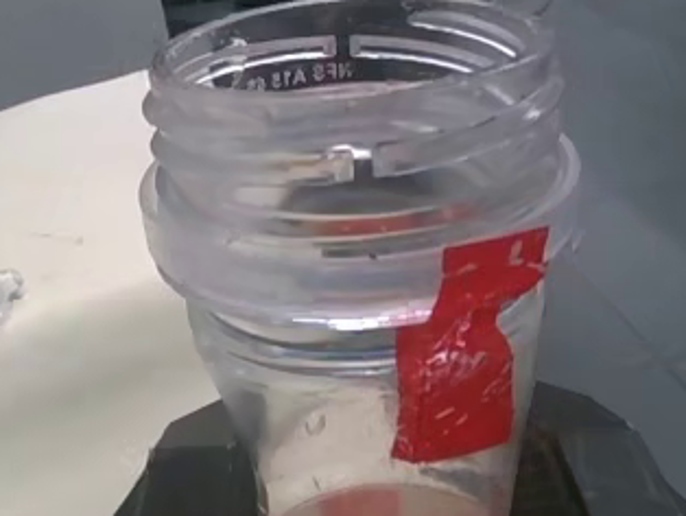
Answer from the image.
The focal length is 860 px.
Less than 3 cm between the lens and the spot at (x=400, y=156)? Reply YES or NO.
NO.
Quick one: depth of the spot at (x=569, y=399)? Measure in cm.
It's 7.9 cm away.
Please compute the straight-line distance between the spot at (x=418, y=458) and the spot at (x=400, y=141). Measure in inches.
Looks like 1.0 in.
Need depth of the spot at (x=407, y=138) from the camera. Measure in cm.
It's roughly 6.4 cm from the lens.
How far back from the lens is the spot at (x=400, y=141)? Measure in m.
Depth: 0.064 m.
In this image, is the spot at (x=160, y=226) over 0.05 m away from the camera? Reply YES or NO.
YES.
